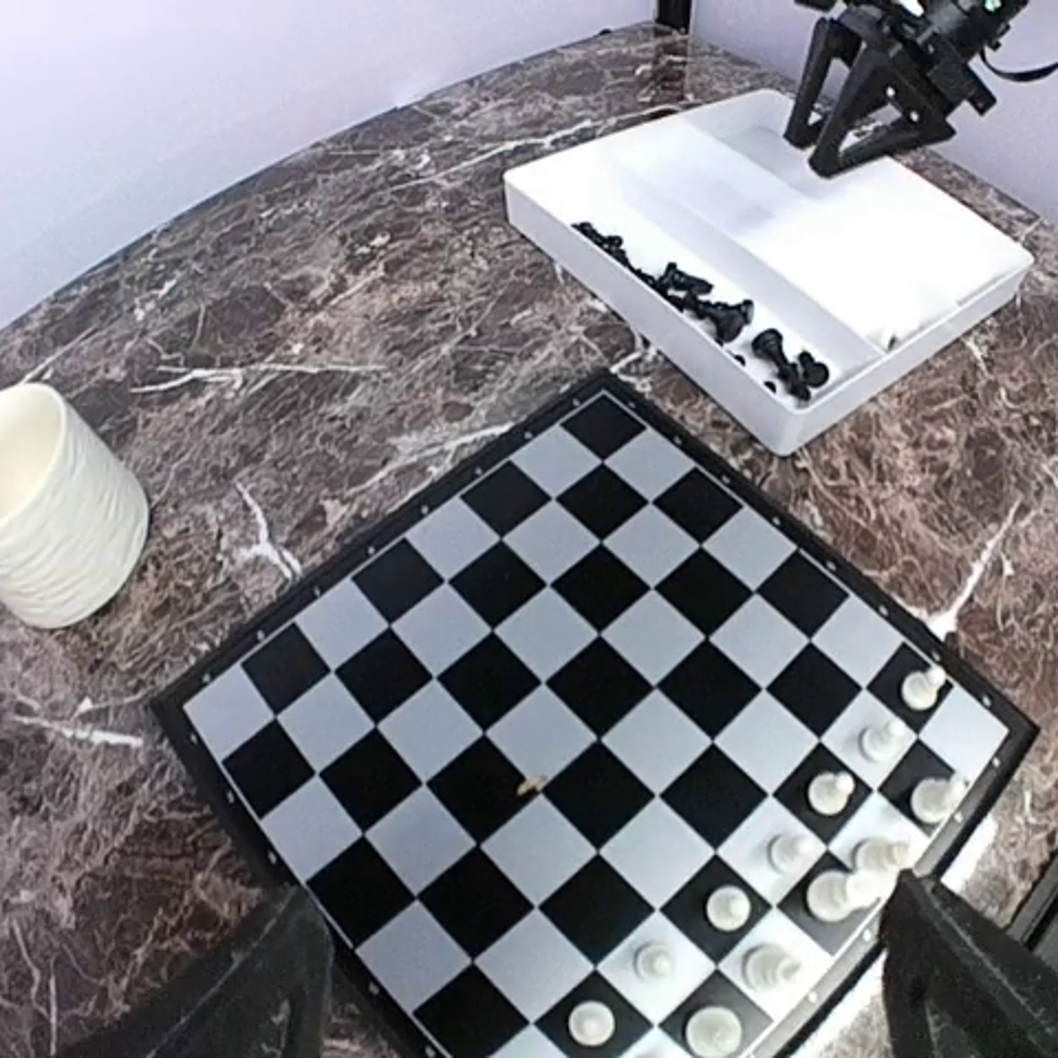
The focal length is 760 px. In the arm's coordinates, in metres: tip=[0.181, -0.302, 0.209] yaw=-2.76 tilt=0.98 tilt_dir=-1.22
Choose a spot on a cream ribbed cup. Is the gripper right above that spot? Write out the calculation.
Cream ribbed cup: pixel (31, 501)
Spot straight below the gripper: (584, 950)
Error right in the image ≈ -0.240 m
Error up in the image ≈ 0.153 m
Image right, in the arm's axes = (cos(yaw), sin(yaw)) = (cos(-2.76), sin(-2.76)) = (-0.928, -0.372)
Image up, in the arm's axes = (-sin(yaw), cos(yaw)) = (0.372, -0.928)
Move = error right × image right + error up × image up = -0.240 × (-0.928, -0.372) + 0.153 × (0.372, -0.928) = (0.280, -0.053) m
New position = tip + move = (0.181, -0.302) + (0.280, -0.053) = (0.461, -0.355) m
Length of the move = √(0.280² + (-0.053)²) = 0.285 m
Lined up (within 0.02 m)? 0.285 ≥ 0.02, so no
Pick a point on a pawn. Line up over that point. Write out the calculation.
Pawn: pixel (884, 739)
Spot straight below the gripper: (584, 950)
Error right in the image ≈ 0.123 m
Error up in the image ≈ 0.077 m
Image right, in the arm's axes = (cos(yaw), sin(yaw)) = (cos(-2.76), sin(-2.76)) = (-0.928, -0.372)
Image up, in the arm's axes = (-sin(yaw), cos(yaw)) = (0.372, -0.928)
Move = error right × image right + error up × image up = 0.123 × (-0.928, -0.372) + 0.077 × (0.372, -0.928) = (-0.086, -0.117) m
New position = tip + move = (0.181, -0.302) + (-0.086, -0.117) = (0.095, -0.419) m
Length of the move = √((-0.086)² + (-0.117)²) = 0.145 m
Already lined up (within 0.02 m)? 0.145 ≥ 0.02, so no
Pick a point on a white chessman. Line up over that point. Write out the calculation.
White chessman: pixel (940, 799)
Spot straight below the gripper: (584, 950)
Error right in the image ≈ 0.144 m
Error up in the image ≈ 0.049 m
Image right, in the arm's axes = (cos(yaw), sin(yaw)) = (cos(-2.76), sin(-2.76)) = (-0.928, -0.372)
Image up, in the arm's axes = (-sin(yaw), cos(yaw)) = (0.372, -0.928)
Move = error right × image right + error up × image up = 0.144 × (-0.928, -0.372) + 0.049 × (0.372, -0.928) = (-0.115, -0.099) m
New position = tip + move = (0.181, -0.302) + (-0.115, -0.099) = (0.066, -0.401) m
Length of the move = √((-0.115)² + (-0.099)²) = 0.152 m
Already lined up (within 0.02 m)? 0.152 ≥ 0.02, so no
